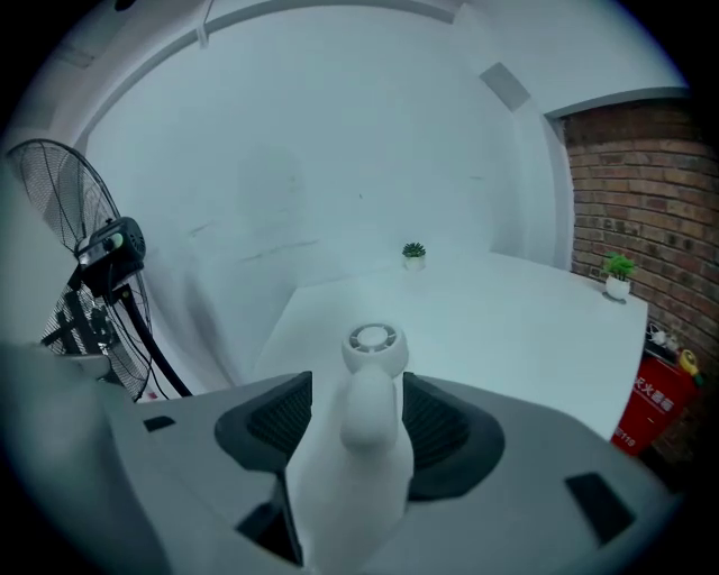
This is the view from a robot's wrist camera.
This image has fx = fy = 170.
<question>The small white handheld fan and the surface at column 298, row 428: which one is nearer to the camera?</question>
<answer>surface at column 298, row 428</answer>
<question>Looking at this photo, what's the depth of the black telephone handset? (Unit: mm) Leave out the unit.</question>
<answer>No black telephone handset in this image.</answer>
